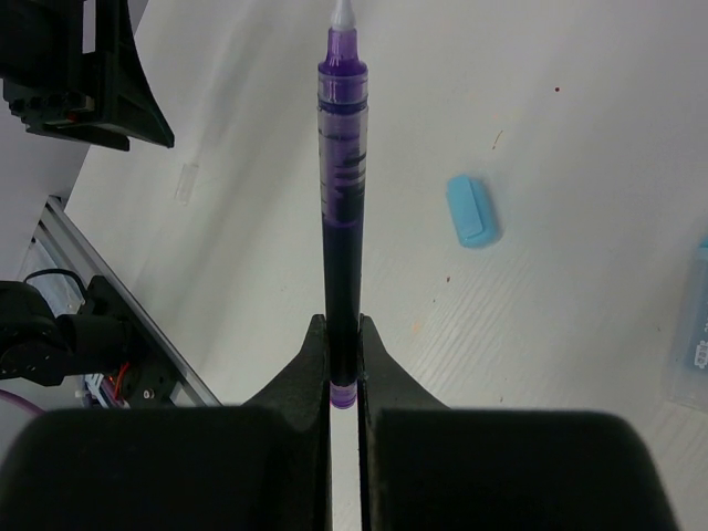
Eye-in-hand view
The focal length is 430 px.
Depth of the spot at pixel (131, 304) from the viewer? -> 19.1 inches from the camera.
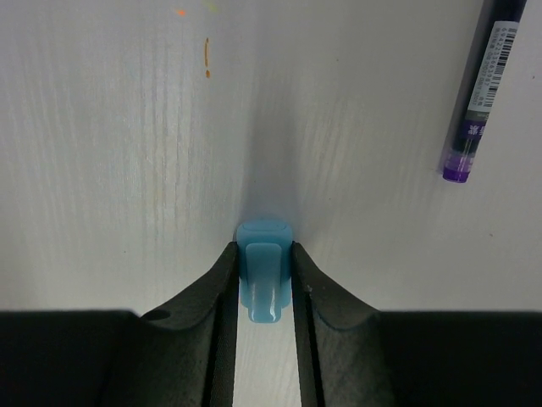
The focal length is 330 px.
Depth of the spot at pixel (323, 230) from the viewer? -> 5.9 inches from the camera.
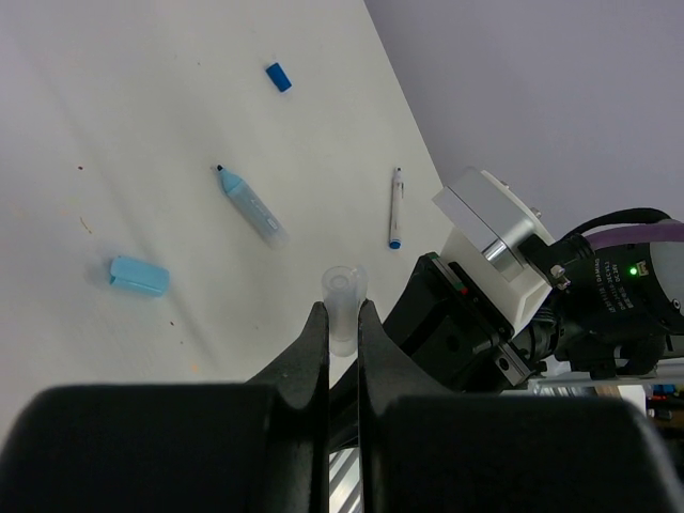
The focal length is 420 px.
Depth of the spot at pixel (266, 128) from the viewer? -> 18.4 inches from the camera.
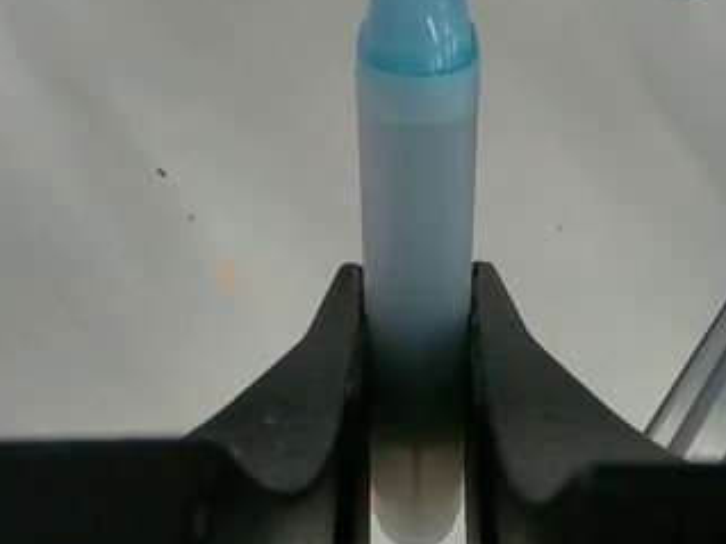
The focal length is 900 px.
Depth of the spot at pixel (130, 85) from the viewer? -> 11.6 inches from the camera.
